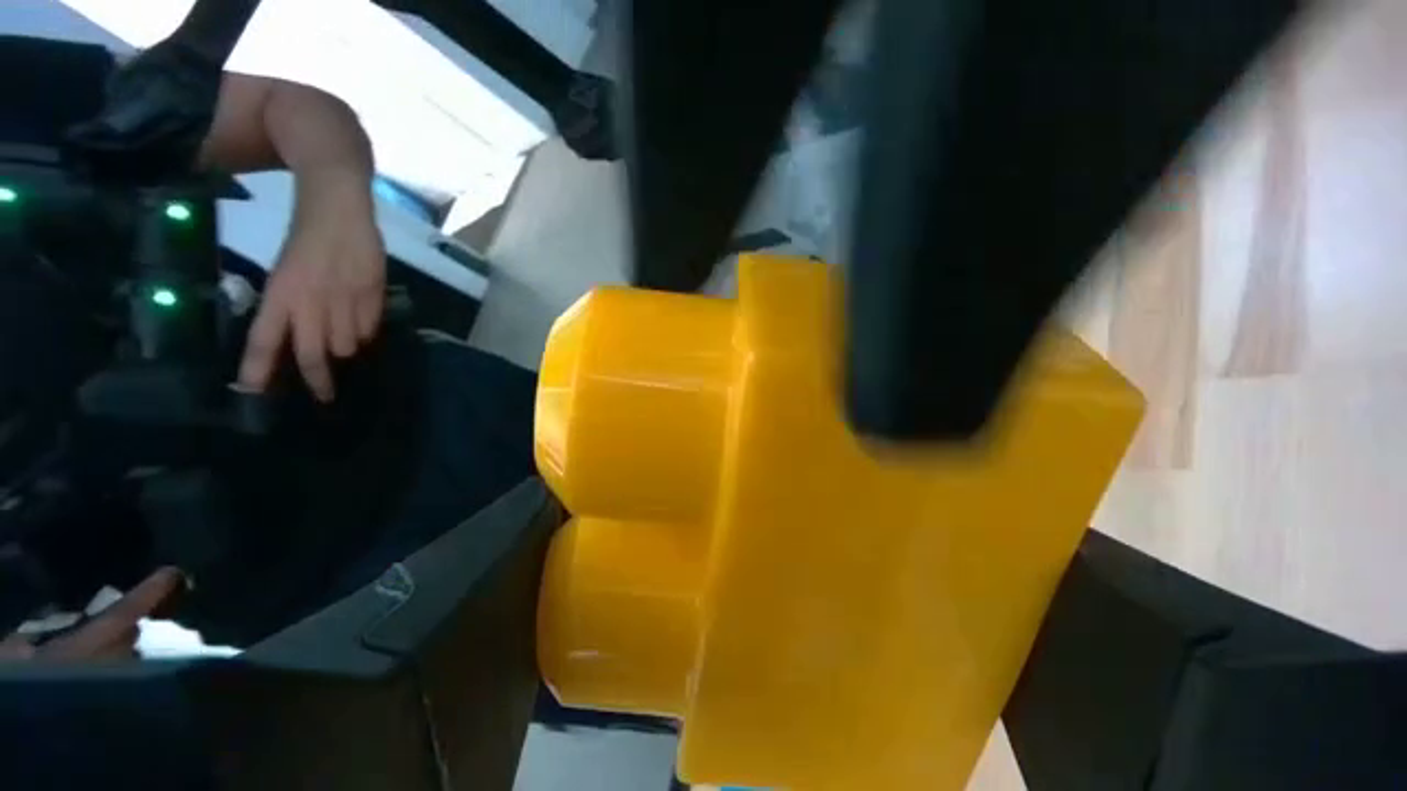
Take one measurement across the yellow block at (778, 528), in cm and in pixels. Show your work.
Physical size ~ 5.9 cm
Endpoints: (537, 459), (1044, 606)
Apparent size = sqrt((1044 - 537)**2 + (606 - 459)**2) = 528 px
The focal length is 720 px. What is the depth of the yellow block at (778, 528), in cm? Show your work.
Distance from the camera = focal length * physical size / apparent size = 720 * 5.9 / 528 = 8.0 cm
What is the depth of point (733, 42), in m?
0.100
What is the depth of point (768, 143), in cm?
10.6
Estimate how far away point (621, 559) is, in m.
0.080
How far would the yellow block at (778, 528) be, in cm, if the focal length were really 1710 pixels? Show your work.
Distance from the camera = focal length * physical size / apparent size = 1710 * 5.9 / 528 = 19.1 cm
